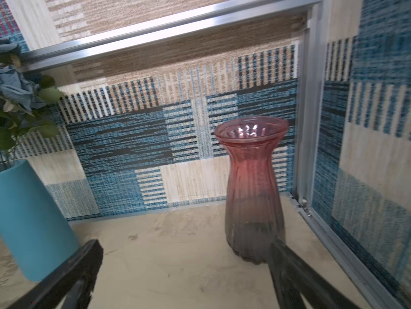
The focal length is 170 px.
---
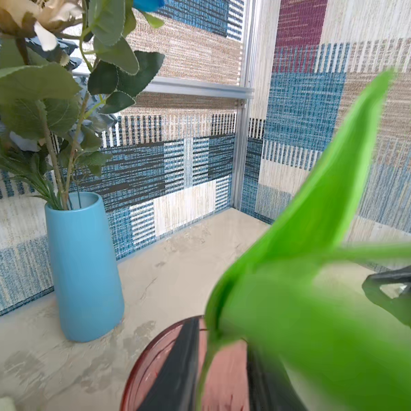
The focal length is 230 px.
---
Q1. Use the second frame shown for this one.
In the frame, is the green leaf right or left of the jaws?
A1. left

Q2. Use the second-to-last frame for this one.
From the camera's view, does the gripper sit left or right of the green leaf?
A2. right

